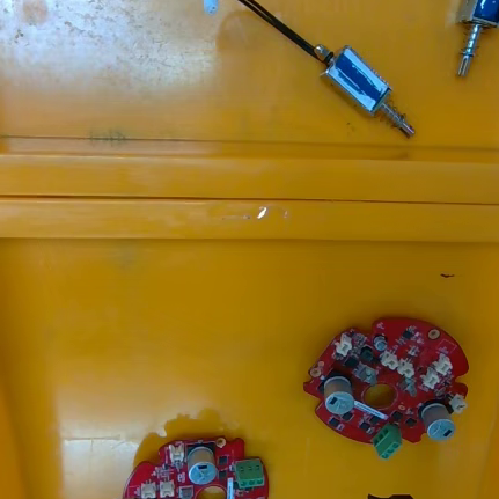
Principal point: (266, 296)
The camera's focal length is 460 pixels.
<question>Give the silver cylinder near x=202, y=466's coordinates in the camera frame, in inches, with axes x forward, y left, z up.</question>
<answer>(10.3, 1.5, -3.8)</answer>
